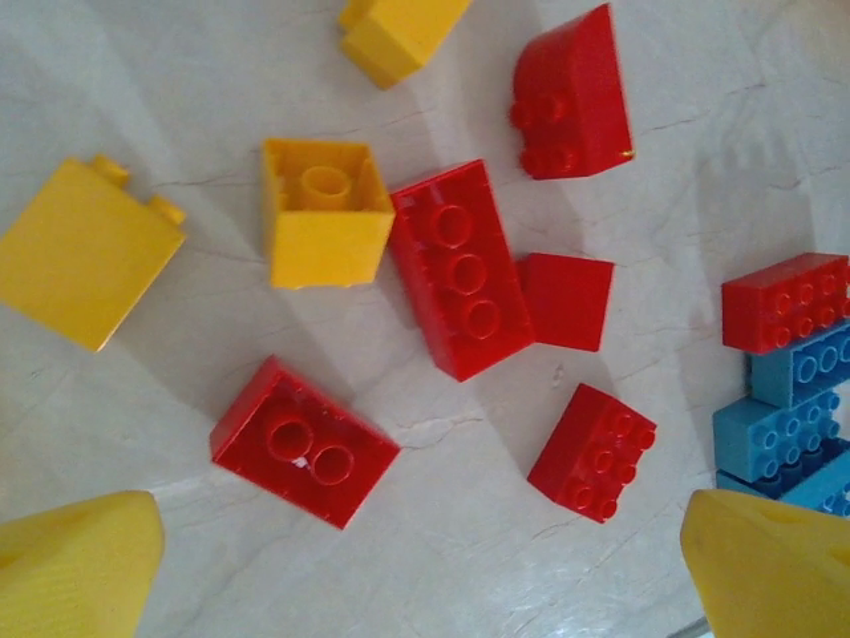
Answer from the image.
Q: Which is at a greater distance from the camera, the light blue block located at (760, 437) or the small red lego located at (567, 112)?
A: the light blue block
